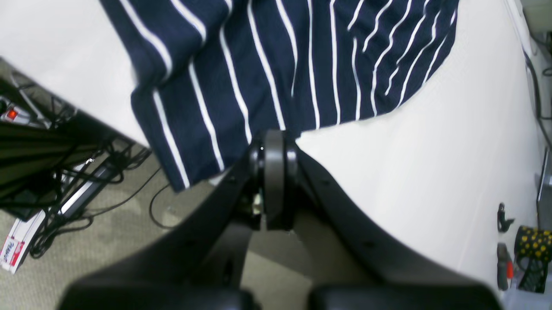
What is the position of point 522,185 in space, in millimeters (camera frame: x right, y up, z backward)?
(614, -75, -582)

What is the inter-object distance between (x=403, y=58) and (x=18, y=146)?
0.432m

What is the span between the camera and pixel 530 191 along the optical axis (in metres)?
0.630

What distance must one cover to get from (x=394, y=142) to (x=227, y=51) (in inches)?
8.76

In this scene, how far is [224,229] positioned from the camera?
0.064m

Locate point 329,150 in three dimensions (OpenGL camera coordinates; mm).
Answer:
(52, 4, -232)

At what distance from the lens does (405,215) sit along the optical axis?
0.318 meters

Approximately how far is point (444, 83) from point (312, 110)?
0.239 metres

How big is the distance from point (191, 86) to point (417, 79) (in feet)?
0.894

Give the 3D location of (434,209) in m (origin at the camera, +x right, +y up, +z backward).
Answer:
(0.239, -0.082, -0.358)

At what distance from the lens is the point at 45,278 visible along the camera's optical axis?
681 millimetres

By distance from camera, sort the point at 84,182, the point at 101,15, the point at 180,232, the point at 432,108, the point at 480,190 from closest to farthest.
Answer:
the point at 180,232 → the point at 101,15 → the point at 432,108 → the point at 480,190 → the point at 84,182

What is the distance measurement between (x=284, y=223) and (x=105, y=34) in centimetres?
14.2

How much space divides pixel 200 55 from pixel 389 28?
0.698ft

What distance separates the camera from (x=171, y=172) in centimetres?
14.2

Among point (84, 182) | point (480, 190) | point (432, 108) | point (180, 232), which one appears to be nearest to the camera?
point (180, 232)

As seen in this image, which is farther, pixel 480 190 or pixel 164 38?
pixel 480 190

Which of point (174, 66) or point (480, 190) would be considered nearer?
point (174, 66)

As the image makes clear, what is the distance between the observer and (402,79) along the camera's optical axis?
10.84 inches

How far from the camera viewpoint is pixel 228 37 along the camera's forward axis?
6.43 inches

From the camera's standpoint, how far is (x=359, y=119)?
24.5 cm

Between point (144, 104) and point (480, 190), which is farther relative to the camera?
point (480, 190)

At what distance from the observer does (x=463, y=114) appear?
1.208ft
